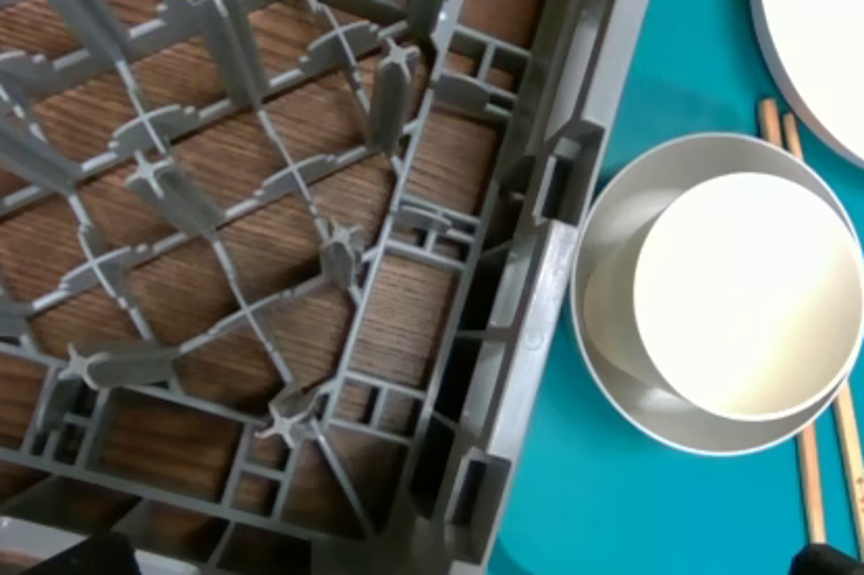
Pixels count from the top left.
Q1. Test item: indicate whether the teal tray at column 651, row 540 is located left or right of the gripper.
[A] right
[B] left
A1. [A]

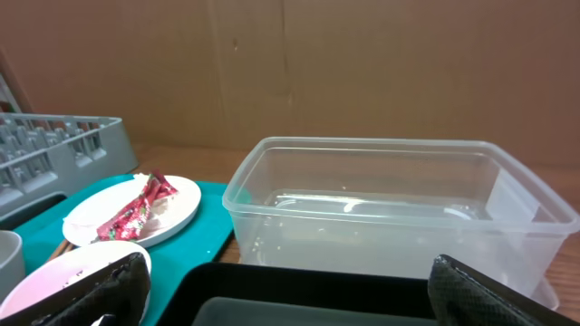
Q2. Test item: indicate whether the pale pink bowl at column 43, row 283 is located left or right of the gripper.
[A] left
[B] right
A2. [A]

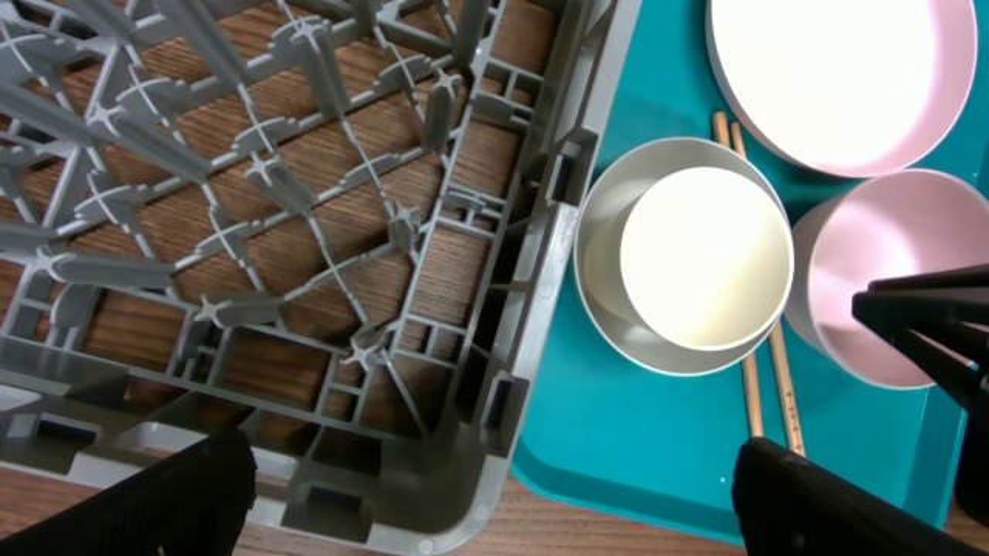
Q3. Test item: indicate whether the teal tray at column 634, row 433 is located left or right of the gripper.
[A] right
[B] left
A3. [A]

